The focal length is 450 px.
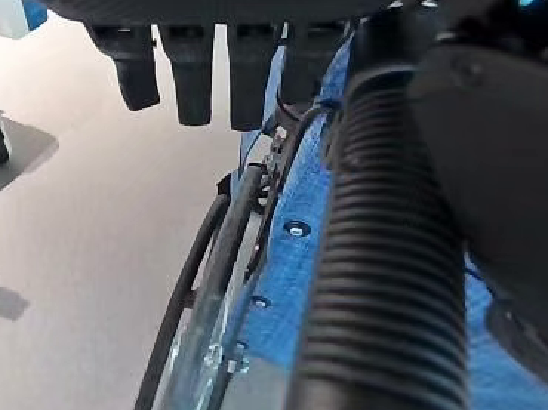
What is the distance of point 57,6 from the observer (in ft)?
0.236

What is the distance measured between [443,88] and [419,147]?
11mm

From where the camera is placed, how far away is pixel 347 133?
0.072 meters

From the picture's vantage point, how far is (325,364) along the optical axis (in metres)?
0.049

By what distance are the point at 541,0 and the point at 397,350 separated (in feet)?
0.132

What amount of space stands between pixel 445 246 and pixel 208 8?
0.051 meters

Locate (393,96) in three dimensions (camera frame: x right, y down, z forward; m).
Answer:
(0.019, -0.017, 0.073)

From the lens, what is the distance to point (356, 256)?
55 mm

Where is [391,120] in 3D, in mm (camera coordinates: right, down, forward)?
(18, -13, 69)

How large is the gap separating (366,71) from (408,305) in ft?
0.149

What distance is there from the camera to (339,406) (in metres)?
0.047

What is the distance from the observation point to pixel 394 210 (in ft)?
0.192

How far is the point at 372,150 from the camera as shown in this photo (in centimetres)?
6.5

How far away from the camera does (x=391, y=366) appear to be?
48 mm

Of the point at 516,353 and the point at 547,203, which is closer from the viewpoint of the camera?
the point at 547,203

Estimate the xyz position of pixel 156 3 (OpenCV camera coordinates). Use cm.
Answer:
(-1.9, -3.3, 7.0)

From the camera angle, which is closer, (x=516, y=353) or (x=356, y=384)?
(x=356, y=384)

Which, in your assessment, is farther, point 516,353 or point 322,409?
point 516,353

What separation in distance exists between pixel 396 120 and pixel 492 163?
1.7 cm

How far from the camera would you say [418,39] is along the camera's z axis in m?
0.077
